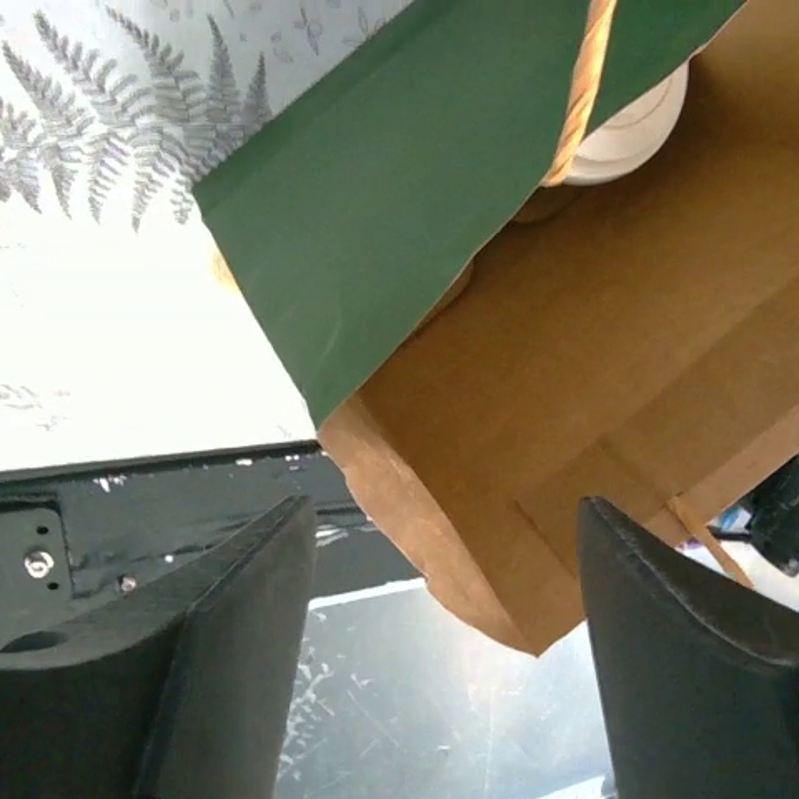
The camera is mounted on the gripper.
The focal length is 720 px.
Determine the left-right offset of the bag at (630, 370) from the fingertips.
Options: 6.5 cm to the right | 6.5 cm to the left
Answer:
6.5 cm to the right
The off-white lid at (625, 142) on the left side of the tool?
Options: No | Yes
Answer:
No
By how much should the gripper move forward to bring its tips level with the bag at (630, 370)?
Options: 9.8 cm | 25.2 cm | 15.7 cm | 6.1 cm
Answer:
9.8 cm
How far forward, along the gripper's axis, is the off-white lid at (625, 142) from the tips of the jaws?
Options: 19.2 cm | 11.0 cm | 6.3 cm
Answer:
19.2 cm
